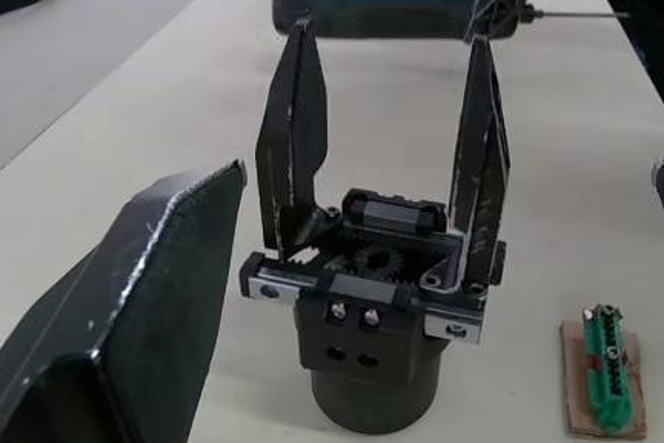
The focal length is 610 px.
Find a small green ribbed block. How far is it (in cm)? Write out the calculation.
Location: (607, 377)
Endpoints: (598, 306), (615, 433)
Apparent span = sqrt((615 - 598)^2 + (433 - 306)^2) = 128 px
Actual span ≈ 4.8 cm
Distance = focal length * actual span / apparent span = 610 * 4.8 / 128 = 22.9 cm
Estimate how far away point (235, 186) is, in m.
0.096
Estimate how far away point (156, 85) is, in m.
0.429
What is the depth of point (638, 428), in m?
0.214
